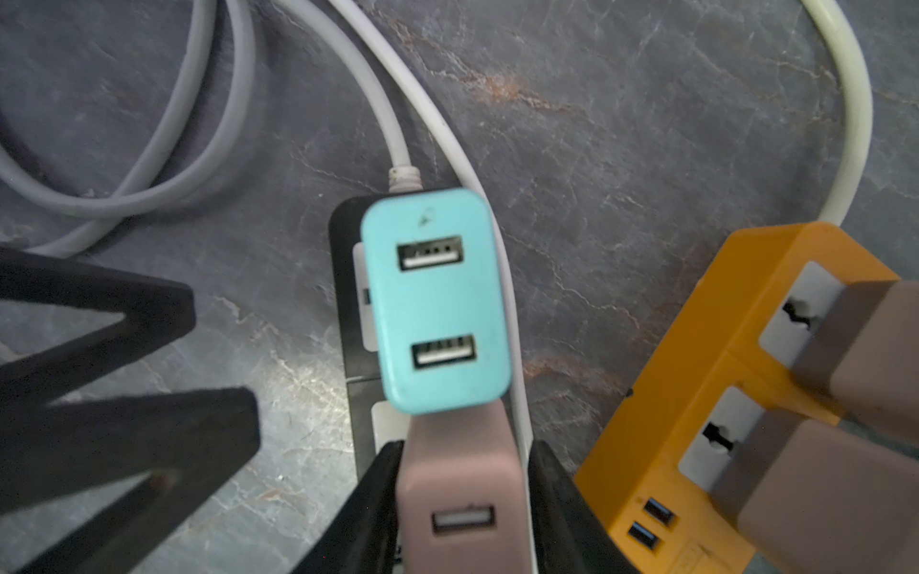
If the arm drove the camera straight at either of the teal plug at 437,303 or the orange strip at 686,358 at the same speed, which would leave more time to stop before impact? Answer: the orange strip
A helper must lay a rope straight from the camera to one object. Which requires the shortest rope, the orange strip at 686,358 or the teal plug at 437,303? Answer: the teal plug
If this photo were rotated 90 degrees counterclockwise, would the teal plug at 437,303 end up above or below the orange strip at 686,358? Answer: below
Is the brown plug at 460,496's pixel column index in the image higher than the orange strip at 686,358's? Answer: no
